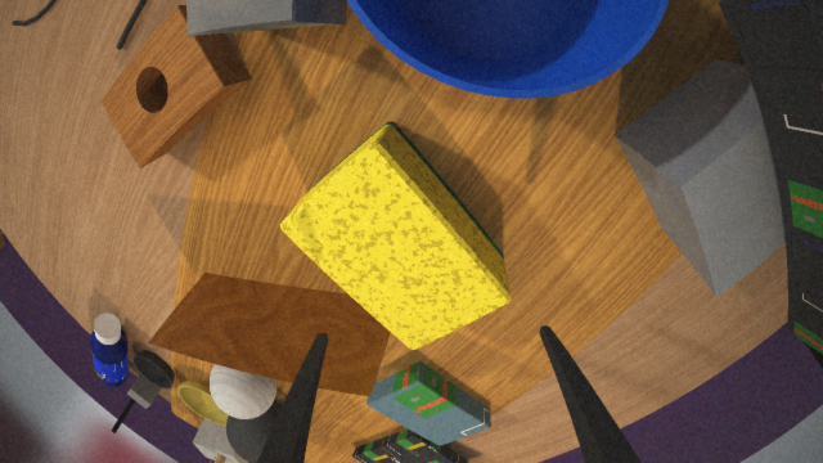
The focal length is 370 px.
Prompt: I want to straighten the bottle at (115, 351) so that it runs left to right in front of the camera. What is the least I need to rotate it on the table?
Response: ~55 deg

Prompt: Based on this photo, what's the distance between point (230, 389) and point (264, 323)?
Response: ~3.3 inches

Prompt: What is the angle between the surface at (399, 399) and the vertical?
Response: ~89 deg

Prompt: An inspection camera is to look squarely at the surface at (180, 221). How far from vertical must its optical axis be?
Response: ~1 deg

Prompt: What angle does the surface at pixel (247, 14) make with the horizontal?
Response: ~0 deg

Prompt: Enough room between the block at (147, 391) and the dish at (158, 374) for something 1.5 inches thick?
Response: No

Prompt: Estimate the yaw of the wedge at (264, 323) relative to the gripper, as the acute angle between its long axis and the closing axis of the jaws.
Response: ~4 deg

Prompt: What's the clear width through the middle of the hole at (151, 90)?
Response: ~1.0 inches

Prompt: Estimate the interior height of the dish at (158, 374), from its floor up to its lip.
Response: ~0.4 inches

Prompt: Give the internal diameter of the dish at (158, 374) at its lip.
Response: ~2.0 inches

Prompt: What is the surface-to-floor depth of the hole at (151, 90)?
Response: ~0.9 inches

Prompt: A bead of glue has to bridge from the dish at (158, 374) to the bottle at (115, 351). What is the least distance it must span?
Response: ~0.3 inches

